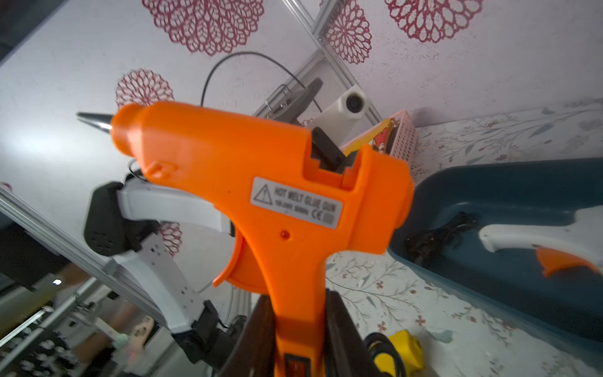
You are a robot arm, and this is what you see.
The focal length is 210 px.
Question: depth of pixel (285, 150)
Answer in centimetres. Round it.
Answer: It's 6 centimetres away.

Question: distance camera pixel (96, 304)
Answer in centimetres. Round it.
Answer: About 84 centimetres.

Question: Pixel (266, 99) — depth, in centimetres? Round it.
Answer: 75 centimetres from the camera.

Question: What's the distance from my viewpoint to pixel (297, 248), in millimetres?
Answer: The camera is 63 millimetres from pixel (297, 248).

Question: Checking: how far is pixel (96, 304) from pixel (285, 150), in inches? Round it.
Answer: About 47 inches, straight-line.

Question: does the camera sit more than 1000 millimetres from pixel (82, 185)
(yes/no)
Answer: No.

